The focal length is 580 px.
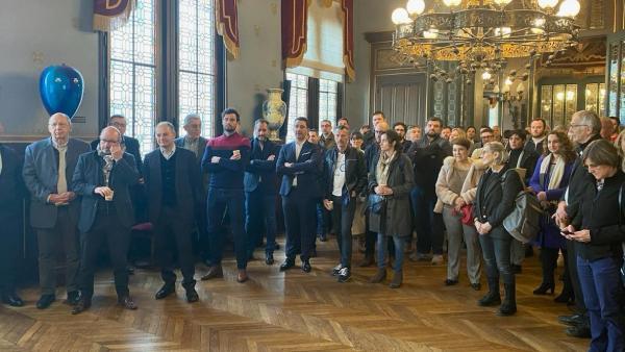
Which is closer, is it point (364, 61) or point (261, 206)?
point (261, 206)

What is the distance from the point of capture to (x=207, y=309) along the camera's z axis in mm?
4137

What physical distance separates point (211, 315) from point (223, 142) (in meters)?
1.54

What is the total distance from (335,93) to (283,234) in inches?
136

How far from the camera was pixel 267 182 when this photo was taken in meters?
5.68

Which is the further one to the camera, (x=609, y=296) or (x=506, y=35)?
(x=506, y=35)

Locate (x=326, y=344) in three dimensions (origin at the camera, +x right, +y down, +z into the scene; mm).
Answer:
(84, 1009, 3479)

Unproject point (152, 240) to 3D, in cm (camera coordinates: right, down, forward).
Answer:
(-151, 61, 548)

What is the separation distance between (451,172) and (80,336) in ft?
9.99

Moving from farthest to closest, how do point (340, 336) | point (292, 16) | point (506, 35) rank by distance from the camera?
point (292, 16) > point (506, 35) > point (340, 336)

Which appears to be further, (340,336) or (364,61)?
(364,61)

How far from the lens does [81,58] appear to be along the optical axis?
17.5 ft

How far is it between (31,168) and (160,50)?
259 centimetres

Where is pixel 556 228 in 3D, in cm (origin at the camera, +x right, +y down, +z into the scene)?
(180, 39, 427)

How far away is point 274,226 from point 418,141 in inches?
69.0

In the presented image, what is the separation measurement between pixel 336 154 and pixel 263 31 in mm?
3182

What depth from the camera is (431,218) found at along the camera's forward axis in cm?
572

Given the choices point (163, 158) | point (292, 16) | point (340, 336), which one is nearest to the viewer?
point (340, 336)

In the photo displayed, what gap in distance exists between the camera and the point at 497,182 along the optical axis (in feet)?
13.0

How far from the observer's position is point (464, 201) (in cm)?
454

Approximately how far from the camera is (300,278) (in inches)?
199

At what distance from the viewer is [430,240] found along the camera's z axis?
19.1 ft

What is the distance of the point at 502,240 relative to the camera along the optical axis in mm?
3979
